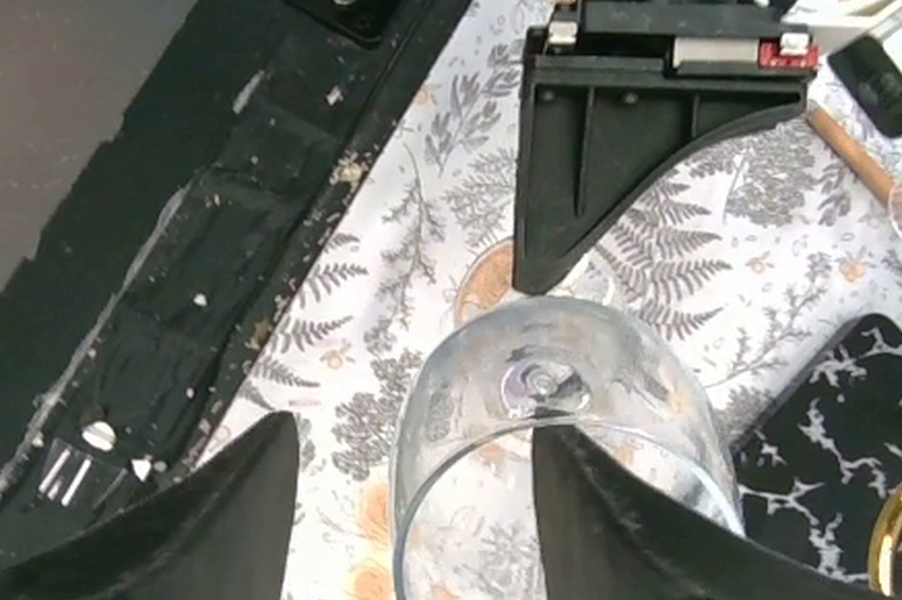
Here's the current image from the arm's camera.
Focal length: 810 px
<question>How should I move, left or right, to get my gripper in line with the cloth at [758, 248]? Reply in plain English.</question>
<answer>To line up with the cloth at [758, 248], the gripper must shift right.</answer>
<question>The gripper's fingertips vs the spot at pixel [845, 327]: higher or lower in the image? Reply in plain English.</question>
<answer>In the image, the gripper's fingertips appear lower than the spot at pixel [845, 327].</answer>
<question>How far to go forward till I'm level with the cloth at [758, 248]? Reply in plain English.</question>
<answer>The along-axis distance from the fingertips to the cloth at [758, 248] works out to 292 mm.</answer>
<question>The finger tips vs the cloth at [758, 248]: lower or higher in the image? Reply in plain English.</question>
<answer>The finger tips are lower in the image.</answer>
